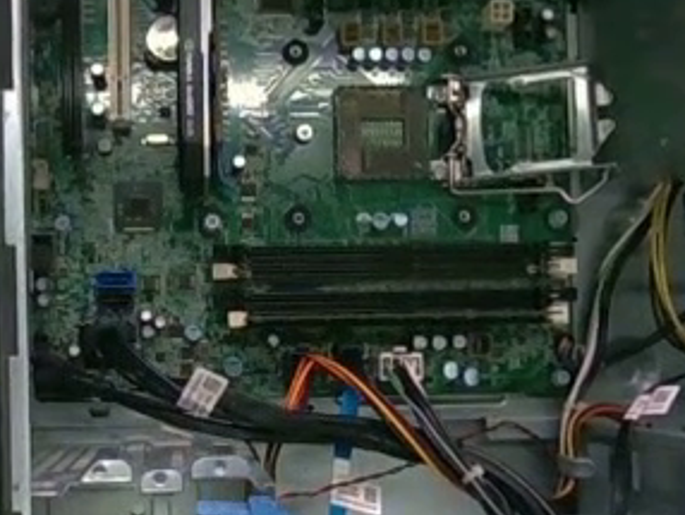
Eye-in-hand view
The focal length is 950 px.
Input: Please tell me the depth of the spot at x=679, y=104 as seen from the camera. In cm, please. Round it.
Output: roughly 38 centimeters
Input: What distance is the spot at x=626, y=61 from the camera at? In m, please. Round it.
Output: roughly 0.42 meters
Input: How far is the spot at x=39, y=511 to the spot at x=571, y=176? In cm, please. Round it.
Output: roughly 29 centimeters
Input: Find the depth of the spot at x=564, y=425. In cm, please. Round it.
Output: roughly 43 centimeters
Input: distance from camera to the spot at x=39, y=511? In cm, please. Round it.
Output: roughly 41 centimeters
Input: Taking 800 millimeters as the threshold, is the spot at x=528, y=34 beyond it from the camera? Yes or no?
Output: no
